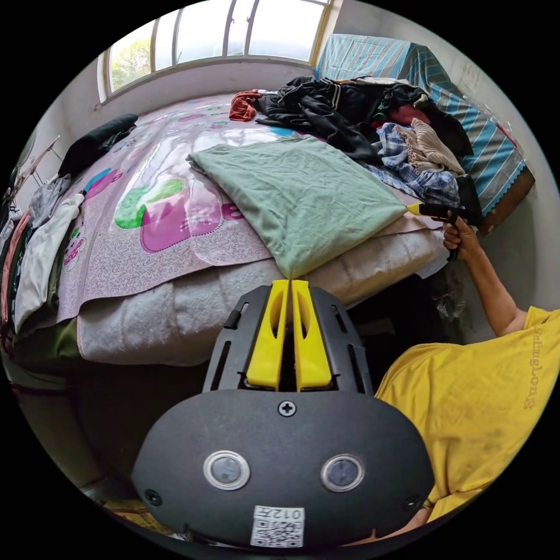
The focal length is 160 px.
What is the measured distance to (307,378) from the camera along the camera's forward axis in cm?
6.2

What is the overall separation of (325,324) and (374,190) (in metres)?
0.390

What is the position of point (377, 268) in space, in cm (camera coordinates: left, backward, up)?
(-17.3, -26.7, 3.0)

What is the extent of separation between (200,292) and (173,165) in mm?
423

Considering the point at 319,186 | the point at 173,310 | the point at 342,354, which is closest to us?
the point at 342,354

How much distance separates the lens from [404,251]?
29.5 cm

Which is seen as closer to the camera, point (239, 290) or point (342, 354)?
point (342, 354)

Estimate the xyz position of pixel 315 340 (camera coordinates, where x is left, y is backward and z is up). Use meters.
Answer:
(-0.017, -0.079, -0.028)

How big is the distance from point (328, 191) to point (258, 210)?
141 mm

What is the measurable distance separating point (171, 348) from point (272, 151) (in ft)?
1.490

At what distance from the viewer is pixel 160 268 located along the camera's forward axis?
20.5cm

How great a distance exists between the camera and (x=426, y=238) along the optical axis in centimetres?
33.1

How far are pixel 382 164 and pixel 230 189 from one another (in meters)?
0.580

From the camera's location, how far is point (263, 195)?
9.39 inches

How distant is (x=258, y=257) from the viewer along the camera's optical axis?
23.4 centimetres

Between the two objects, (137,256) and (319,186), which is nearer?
(137,256)

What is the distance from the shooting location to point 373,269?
264mm

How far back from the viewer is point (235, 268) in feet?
0.733

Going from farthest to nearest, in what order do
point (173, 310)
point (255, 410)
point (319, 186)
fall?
1. point (319, 186)
2. point (173, 310)
3. point (255, 410)

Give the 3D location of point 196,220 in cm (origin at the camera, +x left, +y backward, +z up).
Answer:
(14.0, -24.1, 10.7)

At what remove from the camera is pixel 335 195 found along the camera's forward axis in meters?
0.265

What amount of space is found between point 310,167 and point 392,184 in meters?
0.336
